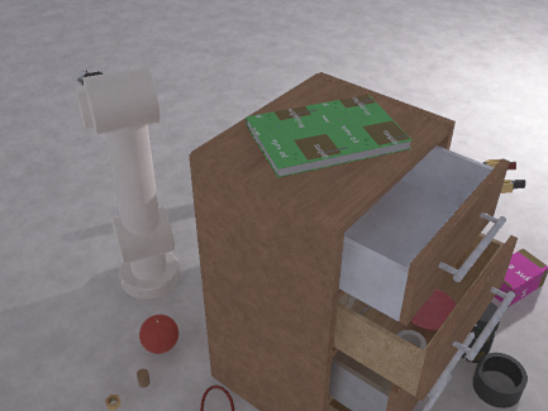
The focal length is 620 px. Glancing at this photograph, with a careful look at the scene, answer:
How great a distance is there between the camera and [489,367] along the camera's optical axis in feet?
4.12

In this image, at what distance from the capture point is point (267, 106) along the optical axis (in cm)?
101.9

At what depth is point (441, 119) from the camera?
0.99 m

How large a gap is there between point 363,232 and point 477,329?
40.4cm

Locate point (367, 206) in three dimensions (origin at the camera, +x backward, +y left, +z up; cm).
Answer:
(-83.3, -12.6, -0.1)

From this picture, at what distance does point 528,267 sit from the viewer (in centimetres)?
140.9

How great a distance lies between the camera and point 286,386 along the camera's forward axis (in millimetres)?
1080

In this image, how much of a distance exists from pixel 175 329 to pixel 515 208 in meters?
0.97

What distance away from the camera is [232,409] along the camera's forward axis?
1.19m

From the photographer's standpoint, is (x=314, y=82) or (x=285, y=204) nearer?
(x=285, y=204)

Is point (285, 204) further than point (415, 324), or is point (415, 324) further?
point (415, 324)

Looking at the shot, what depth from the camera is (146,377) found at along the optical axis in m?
1.22

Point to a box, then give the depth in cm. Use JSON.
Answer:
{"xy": [523, 276], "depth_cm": 138.7}

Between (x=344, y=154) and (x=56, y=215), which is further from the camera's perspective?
(x=56, y=215)

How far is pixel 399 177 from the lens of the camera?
0.89 meters

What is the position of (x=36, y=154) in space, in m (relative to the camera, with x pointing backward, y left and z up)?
(-1.852, 0.702, 0.150)

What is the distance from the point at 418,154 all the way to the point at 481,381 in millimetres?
534

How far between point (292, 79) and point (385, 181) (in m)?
1.42
